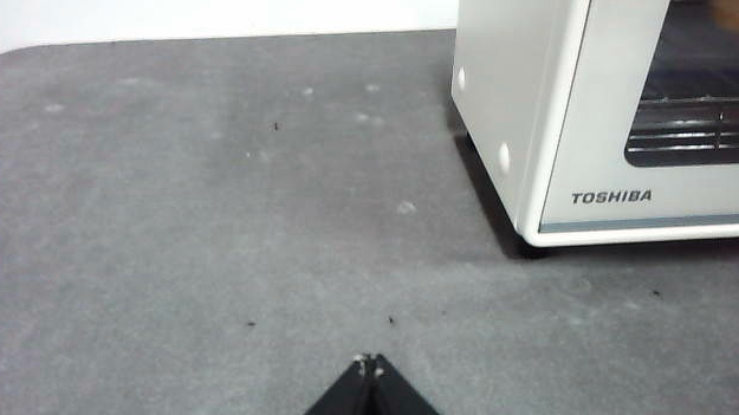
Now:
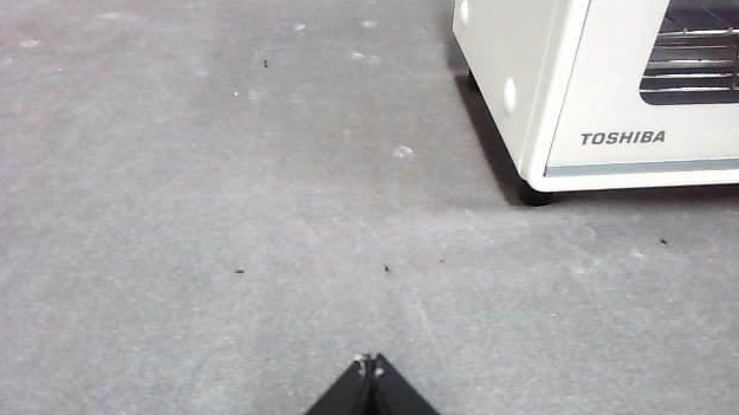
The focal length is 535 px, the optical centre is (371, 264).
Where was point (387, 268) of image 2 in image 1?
[391, 320]
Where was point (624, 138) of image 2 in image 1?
[613, 197]
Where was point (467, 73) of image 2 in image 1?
[465, 134]
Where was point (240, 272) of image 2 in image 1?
[252, 324]
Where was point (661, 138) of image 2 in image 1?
[648, 197]
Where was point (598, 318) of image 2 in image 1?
[596, 368]
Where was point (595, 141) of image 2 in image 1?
[585, 200]
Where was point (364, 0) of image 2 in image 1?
[368, 66]
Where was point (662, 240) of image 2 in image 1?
[655, 292]
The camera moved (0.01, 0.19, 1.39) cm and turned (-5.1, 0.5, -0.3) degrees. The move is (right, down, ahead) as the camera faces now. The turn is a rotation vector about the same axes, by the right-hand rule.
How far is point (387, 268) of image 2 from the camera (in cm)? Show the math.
Match in image 1: (391, 320)
Lens distortion: small
Corrected for the turn = (391, 320) rotated by (5.1, -0.5, 0.3) degrees = (386, 272)
Shift in y = 272 - 268 = 4 px, too small to triangulate
Estimated depth ≈ 26.8 cm
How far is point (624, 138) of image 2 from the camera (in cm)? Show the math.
Match in image 1: (613, 197)
Lens distortion: small
Corrected for the turn = (613, 197) rotated by (5.1, -0.5, 0.3) degrees = (611, 150)
Shift in x = 611 - 624 = -13 px
Pixels from centre = 611 - 371 = 240 px
Depth = (focal length × move right - pixels from centre × move ahead) / shift = (535 × 0.01 - 240 × 1.39) / (-13) = (5.35 - 333.6) / (-13) = -328.25 / (-13) = 25.2 cm
